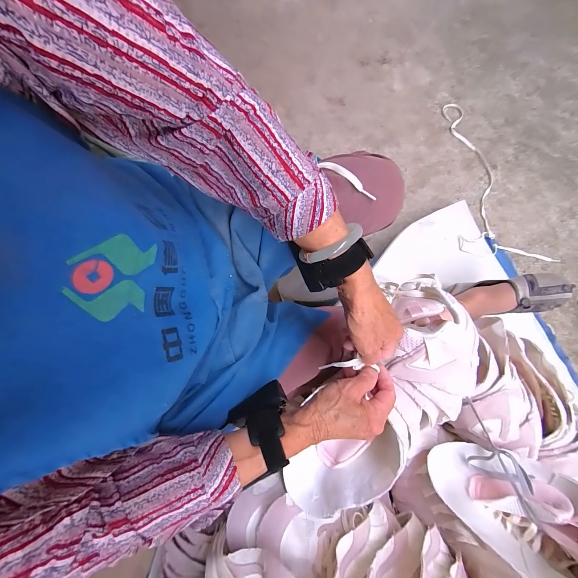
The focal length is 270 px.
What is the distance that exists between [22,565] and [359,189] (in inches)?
16.17

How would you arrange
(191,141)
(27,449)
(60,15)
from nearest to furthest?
(60,15) → (27,449) → (191,141)

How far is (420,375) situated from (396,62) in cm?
111.2

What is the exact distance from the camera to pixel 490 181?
81.9 centimetres

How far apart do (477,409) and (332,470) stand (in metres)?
0.284

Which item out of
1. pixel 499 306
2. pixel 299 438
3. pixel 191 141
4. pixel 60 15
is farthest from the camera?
pixel 499 306

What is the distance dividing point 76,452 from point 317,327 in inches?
12.29

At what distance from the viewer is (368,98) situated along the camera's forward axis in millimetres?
919

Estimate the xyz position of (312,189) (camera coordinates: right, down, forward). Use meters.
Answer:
(0.020, -0.083, 0.224)

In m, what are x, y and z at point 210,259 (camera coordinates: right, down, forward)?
(-0.094, -0.035, 0.324)

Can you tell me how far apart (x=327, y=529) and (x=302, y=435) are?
267 mm

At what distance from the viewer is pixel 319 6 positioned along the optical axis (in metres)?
1.015

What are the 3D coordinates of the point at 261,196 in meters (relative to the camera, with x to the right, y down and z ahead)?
(-0.024, -0.080, 0.233)

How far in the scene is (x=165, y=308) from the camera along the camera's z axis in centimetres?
24.9

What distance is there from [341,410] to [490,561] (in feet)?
1.426

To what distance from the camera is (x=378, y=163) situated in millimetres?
336

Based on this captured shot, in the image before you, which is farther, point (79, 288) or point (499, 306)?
point (499, 306)

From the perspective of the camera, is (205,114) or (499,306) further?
(499,306)

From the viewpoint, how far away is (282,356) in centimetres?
39.1

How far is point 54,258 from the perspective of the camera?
0.541 ft

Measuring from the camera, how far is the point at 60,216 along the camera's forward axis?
16.4 cm

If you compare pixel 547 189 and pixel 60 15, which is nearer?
pixel 60 15

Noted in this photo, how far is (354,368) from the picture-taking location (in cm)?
33.6
